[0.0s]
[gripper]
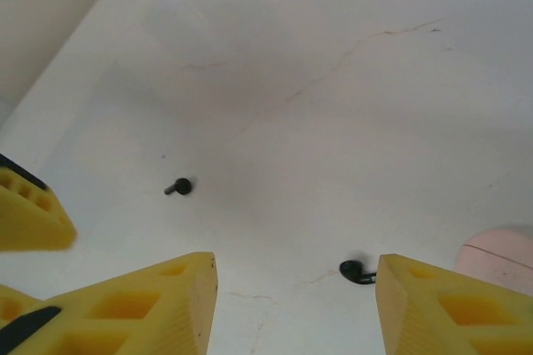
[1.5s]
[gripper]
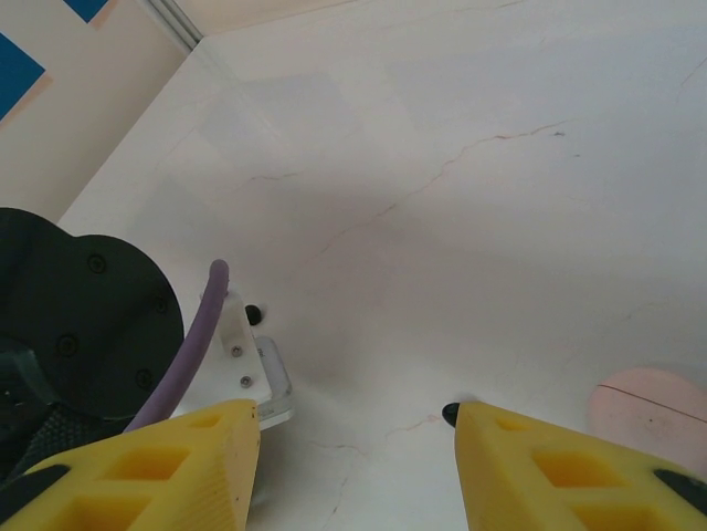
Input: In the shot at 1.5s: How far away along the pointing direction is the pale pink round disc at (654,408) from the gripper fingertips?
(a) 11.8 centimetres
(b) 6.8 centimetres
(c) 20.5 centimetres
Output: (b) 6.8 centimetres
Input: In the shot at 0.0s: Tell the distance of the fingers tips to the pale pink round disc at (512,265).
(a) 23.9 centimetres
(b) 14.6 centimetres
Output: (b) 14.6 centimetres
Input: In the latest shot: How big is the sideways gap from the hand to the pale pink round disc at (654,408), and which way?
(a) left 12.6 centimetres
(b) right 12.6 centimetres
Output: (b) right 12.6 centimetres
